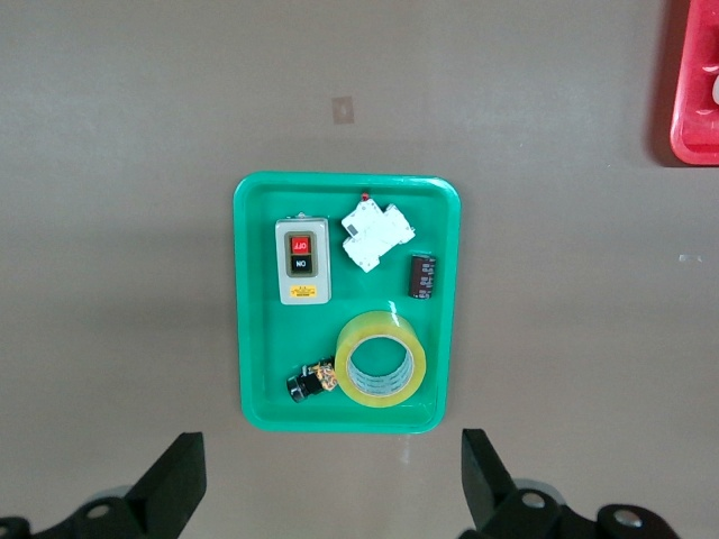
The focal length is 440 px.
The tape at column 388, row 390 is located 0.392 metres from the end effector's fingertips.
